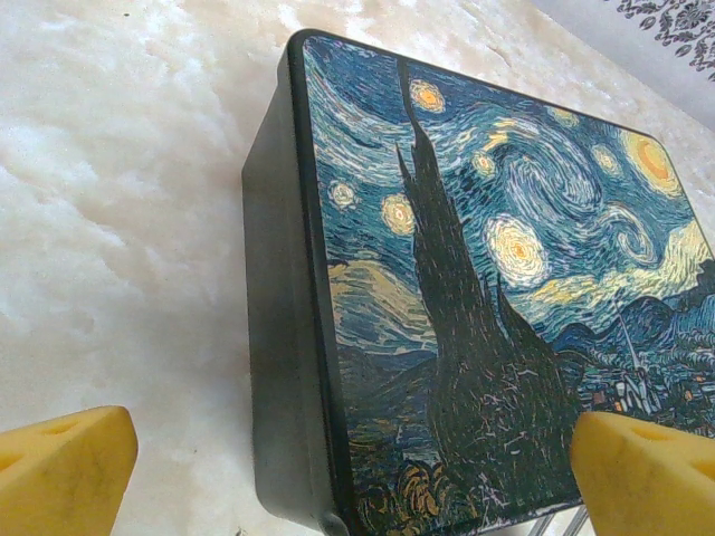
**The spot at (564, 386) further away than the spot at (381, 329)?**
Yep

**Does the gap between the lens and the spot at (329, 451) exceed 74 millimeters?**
Yep

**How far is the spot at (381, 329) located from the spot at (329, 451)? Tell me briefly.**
The 3D distance between the spot at (381, 329) and the spot at (329, 451) comes to 37 millimeters.

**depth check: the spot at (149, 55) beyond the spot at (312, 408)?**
Yep

